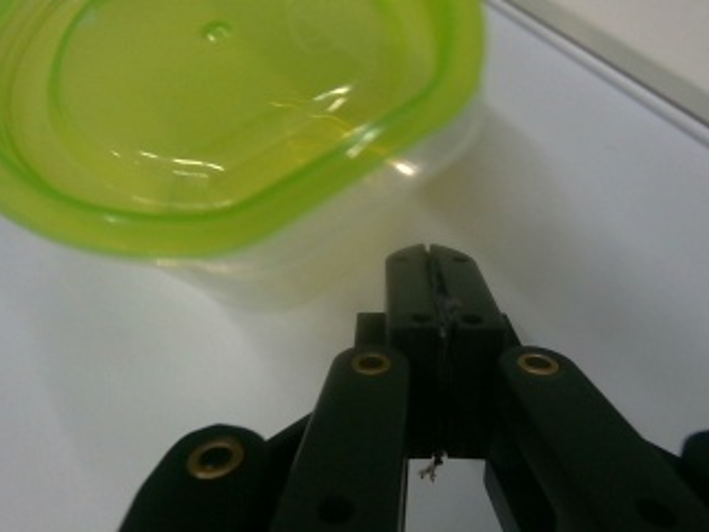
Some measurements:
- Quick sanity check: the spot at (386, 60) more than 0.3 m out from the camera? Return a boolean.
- False
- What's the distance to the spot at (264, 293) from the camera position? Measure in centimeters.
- About 14 cm
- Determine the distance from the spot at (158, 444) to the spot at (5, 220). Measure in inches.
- About 4 in
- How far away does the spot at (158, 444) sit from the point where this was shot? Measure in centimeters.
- About 12 cm
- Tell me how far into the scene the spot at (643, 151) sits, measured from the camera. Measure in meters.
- About 0.15 m
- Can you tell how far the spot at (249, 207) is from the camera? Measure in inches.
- About 5 in
